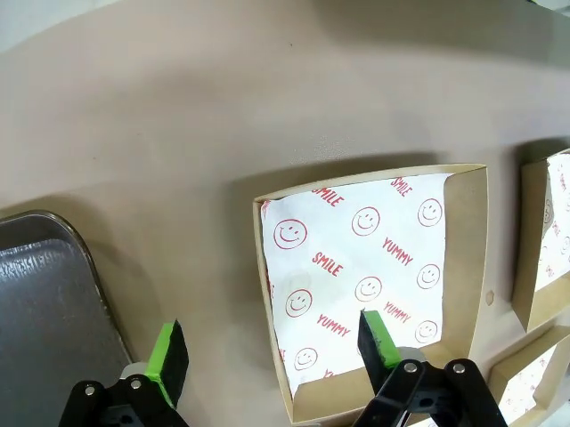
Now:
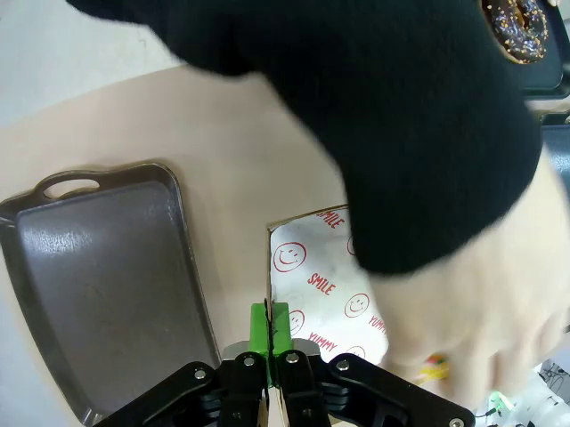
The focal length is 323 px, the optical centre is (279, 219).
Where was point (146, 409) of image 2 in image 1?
on the gripper
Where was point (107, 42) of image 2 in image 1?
out of view
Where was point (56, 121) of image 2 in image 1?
out of view
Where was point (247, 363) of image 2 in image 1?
on the gripper
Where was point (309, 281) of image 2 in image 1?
moved
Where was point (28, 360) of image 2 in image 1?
out of view
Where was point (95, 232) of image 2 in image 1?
out of view
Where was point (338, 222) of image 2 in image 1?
moved
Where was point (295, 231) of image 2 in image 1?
moved
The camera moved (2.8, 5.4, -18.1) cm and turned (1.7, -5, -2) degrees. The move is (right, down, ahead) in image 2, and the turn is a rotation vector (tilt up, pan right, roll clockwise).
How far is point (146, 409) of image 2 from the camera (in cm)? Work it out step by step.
Match in image 1: it moves with the camera, so can't triangulate
Depth by eye ≈ 7.4 cm
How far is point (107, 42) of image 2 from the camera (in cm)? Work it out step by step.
Match in image 1: out of view, so can't triangulate
Depth by eye ≈ 31.4 cm
